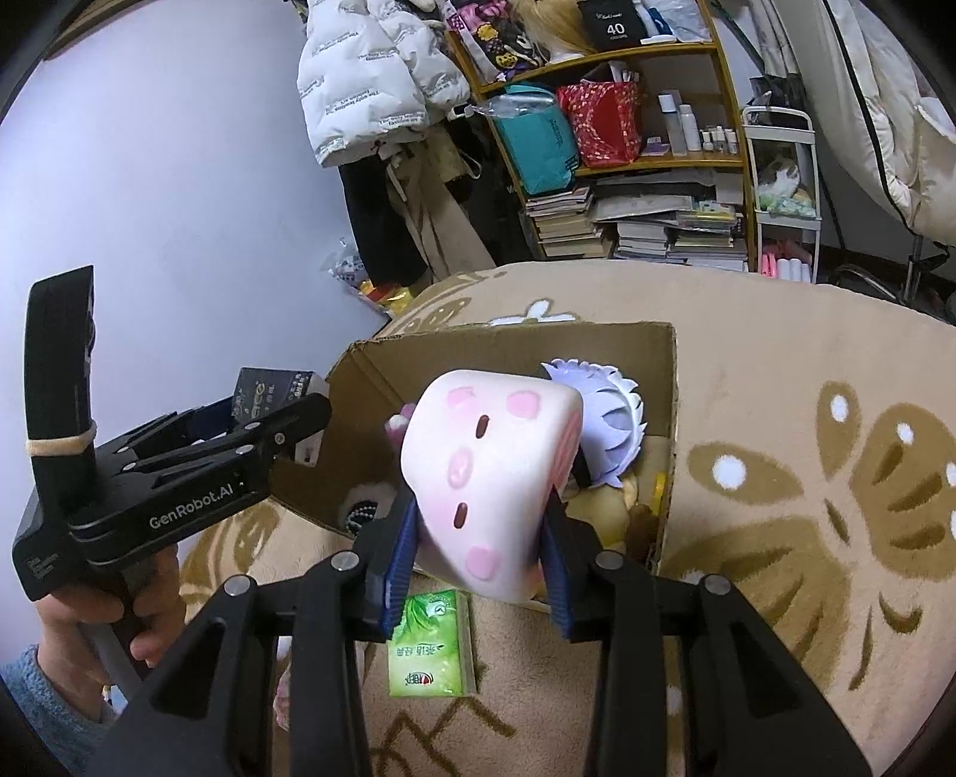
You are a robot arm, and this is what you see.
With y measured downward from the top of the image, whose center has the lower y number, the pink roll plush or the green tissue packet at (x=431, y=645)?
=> The pink roll plush
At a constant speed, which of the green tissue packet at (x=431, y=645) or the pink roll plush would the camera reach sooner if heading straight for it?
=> The pink roll plush
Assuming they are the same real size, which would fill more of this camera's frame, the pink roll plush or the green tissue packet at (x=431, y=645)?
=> The pink roll plush
